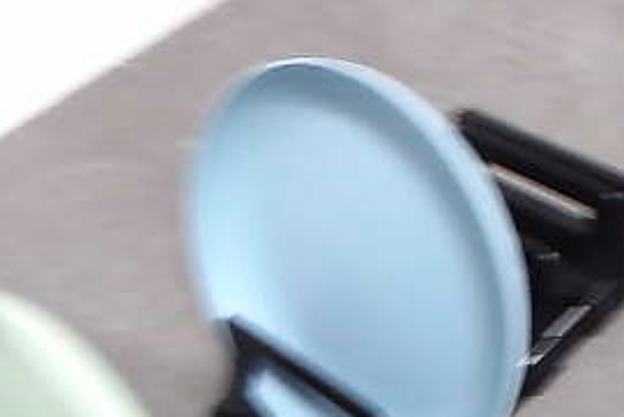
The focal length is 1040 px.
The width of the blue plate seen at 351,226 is 19.1 centimeters.
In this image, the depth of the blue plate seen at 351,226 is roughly 47.6 centimeters.
